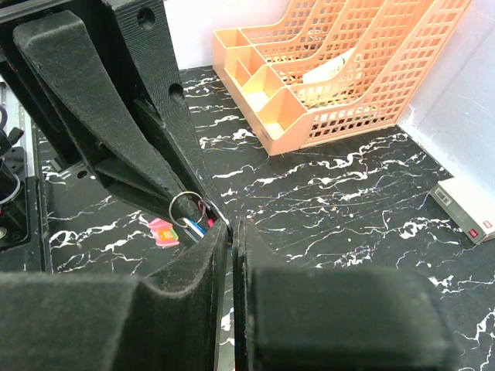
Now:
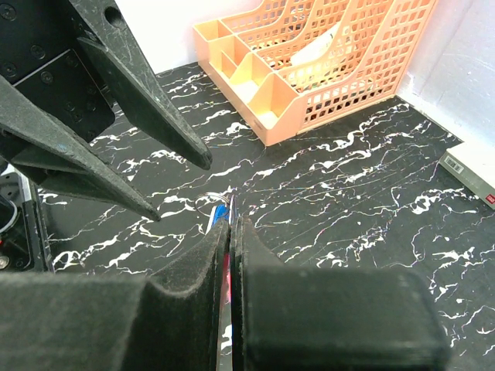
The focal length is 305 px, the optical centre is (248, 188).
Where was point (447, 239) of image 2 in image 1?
[429, 265]
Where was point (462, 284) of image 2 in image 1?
hidden
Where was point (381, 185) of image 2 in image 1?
[374, 207]
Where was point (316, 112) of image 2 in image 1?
[321, 130]
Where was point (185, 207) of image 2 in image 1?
hidden
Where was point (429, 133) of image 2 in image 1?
[423, 164]
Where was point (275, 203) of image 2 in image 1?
[272, 211]
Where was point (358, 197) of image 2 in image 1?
[351, 215]
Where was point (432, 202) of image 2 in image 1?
[419, 229]
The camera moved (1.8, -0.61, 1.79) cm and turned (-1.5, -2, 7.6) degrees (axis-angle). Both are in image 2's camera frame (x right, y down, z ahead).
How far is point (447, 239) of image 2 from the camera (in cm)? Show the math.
In image 1: (429, 265)
Lens distortion: small
Corrected for the turn = (429, 265) rotated by (1.5, 2, -7.6) degrees = (451, 233)
Shift in y = 233 - 239 = -6 px, too small to triangulate
Depth ~ 43.8 cm
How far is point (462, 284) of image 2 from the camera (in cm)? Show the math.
In image 1: hidden, so can't triangulate
Depth ~ 39.7 cm
